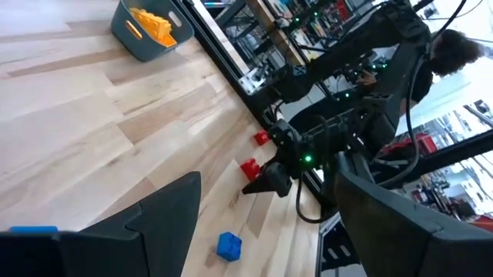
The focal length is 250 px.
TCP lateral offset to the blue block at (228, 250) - 4 centimetres to the left
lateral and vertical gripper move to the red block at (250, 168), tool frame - 1 centimetre to the left and 18 centimetres down
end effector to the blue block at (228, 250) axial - 20 centimetres
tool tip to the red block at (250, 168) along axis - 39 centimetres
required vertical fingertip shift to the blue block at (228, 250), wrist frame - 23 centimetres down
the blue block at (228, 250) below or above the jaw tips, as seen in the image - below
